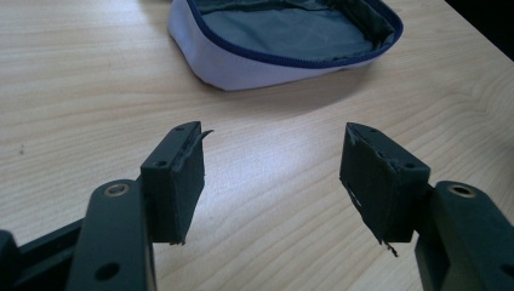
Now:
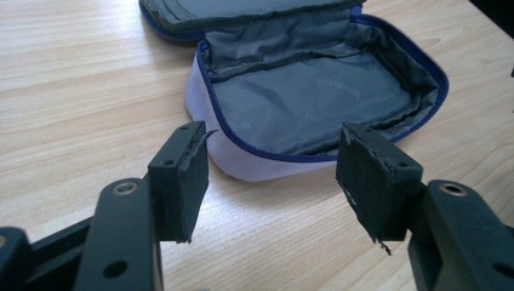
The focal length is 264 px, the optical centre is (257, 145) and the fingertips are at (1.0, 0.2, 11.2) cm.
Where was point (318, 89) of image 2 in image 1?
[291, 31]
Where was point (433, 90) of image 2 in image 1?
[390, 34]
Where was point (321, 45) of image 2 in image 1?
out of view
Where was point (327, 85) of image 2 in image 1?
[299, 29]
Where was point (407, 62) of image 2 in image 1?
[369, 13]
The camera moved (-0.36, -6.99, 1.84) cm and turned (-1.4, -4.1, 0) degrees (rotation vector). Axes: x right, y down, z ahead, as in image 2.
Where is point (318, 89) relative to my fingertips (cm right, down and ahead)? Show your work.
Match in image 1: (291, 31)
Lens distortion: small
With the camera's turn undone = (291, 31) rotated by (1.4, 4.1, 0) degrees = (311, 22)
Parallax in y = 22 − 89 = -67 px
Pixels from centre = 22 − 145 = -123 px
Depth = (focal length × move down − pixels from centre × move ahead) / parallax = (264 × (-6.99) − (-123) × 1.84) / (-67) = (-1845.36 − (-226.32)) / (-67) = -1619.04 / (-67) = 24.2 cm
Right of the camera = (x − centre x) × depth / focal length = (318 − 257) × 24.2 / 264 = 5.6 cm
Down from the camera = (y − centre y) × depth / focal length = (89 − 145) × 24.2 / 264 = -5.1 cm
From the fingertips = (right, down, depth) − fingertips = (5.6, -5.1, 24.2) − (1.0, 0.2, 11.2) = (4.6, -5.3, 13.0) cm
Is that point where the fingertips would close? no
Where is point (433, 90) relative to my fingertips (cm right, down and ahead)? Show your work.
Match in image 1: (390, 34)
Lens distortion: small
With the camera's turn undone = (390, 34) rotated by (1.4, 4.1, 0) degrees = (416, 22)
Parallax in y = 22 − 90 = -68 px
Pixels from centre = 22 − 145 = -123 px
Depth = (focal length × move down − pixels from centre × move ahead) / parallax = (264 × (-6.99) − (-123) × 1.84) / (-68) = (-1845.36 − (-226.32)) / (-68) = -1619.04 / (-68) = 23.8 cm
Right of the camera ≈ 16.1 cm
Down from the camera ≈ -5.1 cm
From the fingertips = (right, down, depth) − fingertips = (16.1, -5.1, 23.8) − (1.0, 0.2, 11.2) = (15.1, -5.3, 12.6) cm
Is that point where the fingertips would close? no
